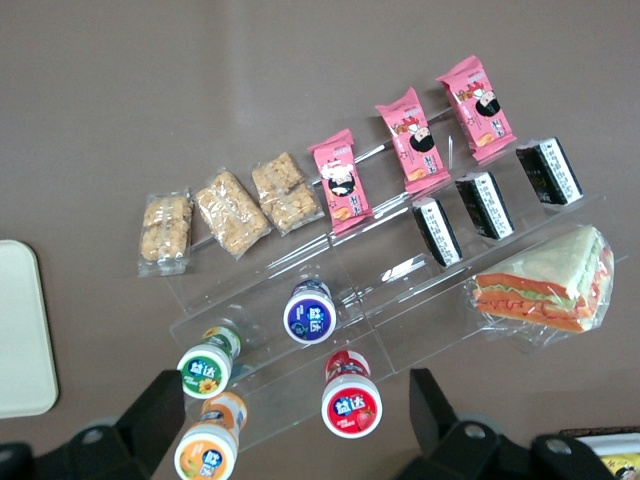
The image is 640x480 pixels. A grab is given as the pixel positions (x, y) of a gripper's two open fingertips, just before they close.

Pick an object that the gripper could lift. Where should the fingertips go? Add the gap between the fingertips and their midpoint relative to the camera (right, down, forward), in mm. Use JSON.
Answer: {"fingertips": [[277, 307], [344, 315]], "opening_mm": 75, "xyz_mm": [-15, 79, 430]}

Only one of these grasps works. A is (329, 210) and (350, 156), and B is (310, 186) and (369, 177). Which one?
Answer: B

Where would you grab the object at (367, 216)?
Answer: [[316, 192], [364, 177]]

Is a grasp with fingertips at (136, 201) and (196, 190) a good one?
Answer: No

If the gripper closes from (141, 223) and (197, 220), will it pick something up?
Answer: Yes

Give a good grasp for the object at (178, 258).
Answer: [[138, 236], [199, 229]]

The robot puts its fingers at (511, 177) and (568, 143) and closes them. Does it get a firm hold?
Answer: Yes

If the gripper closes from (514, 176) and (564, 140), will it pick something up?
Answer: Yes

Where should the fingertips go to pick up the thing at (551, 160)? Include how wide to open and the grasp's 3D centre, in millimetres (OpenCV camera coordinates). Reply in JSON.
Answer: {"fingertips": [[521, 191], [572, 161]], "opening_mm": 69, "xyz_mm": [262, -75, 450]}

